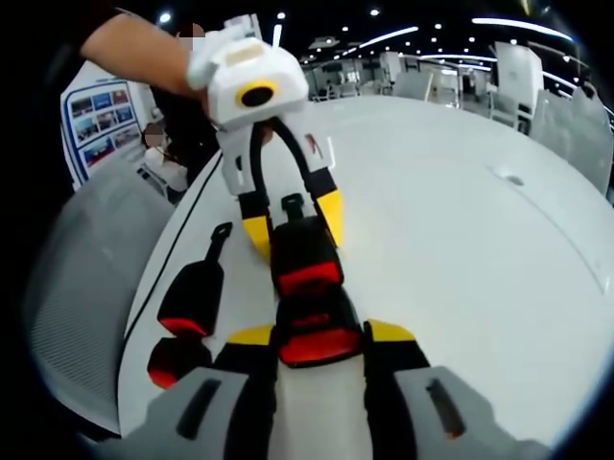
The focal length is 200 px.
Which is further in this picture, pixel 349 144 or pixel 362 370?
pixel 349 144

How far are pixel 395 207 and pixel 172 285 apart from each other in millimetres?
244

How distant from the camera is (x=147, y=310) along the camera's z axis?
167 mm

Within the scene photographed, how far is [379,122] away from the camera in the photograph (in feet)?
1.735

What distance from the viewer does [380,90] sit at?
3.876m

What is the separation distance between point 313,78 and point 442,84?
364.6cm

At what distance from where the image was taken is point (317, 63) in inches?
173.70

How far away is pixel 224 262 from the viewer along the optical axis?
20.3 cm

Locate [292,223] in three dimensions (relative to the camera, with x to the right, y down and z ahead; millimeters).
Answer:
(-19, -10, 185)

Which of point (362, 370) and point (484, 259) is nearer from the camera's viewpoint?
point (362, 370)

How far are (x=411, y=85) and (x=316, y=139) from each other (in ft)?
4.795

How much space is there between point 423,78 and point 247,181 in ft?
4.775

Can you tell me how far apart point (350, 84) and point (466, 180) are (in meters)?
5.375

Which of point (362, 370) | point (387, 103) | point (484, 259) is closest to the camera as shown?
point (362, 370)

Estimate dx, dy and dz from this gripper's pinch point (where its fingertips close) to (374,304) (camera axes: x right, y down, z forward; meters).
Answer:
(0.041, -0.011, 0.012)

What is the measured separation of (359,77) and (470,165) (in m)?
5.902

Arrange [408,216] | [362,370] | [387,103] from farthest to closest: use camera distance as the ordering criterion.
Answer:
[387,103], [408,216], [362,370]

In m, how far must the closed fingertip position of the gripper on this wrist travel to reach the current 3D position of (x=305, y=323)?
0.025

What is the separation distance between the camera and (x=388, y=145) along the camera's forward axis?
0.362 meters

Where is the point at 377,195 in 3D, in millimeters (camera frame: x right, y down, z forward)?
(79, -49, 237)

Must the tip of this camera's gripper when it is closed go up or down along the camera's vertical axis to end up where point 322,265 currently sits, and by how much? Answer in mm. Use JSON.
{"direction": "up", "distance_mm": 40}

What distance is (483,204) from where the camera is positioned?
0.184 m

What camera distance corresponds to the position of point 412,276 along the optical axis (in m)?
0.146

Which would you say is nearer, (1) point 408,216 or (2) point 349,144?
(1) point 408,216

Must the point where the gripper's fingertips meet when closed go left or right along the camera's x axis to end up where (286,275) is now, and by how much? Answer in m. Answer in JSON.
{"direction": "left", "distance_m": 0.023}

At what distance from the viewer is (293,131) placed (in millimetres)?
147

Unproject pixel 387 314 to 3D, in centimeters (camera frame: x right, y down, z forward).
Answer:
(5.2, 5.7, 12.8)
